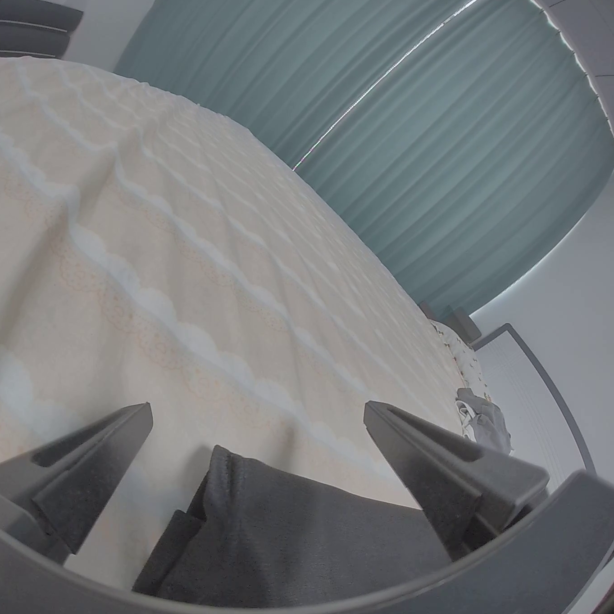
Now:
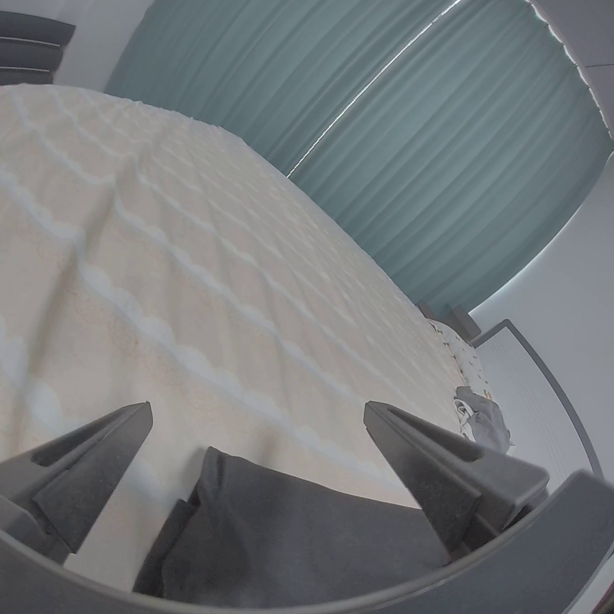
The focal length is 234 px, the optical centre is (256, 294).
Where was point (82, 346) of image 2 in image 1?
[64, 315]
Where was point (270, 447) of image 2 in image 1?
[284, 445]
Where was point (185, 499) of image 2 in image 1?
[185, 508]
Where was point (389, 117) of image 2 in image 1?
[397, 115]
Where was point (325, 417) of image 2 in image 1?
[339, 412]
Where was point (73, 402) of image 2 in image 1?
[48, 382]
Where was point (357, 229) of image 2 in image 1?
[361, 226]
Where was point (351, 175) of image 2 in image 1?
[356, 171]
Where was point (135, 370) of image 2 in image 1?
[127, 349]
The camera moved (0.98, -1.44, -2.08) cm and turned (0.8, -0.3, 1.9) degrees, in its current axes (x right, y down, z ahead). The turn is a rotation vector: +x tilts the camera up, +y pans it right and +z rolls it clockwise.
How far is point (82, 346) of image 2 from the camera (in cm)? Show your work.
Same point in image 1: (64, 315)
Lens distortion: too large to triangulate
Depth by eye ≈ 10.7 cm
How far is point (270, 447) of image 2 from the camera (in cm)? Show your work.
Same point in image 1: (284, 445)
Lens distortion: too large to triangulate
Depth by eye ≈ 14.0 cm
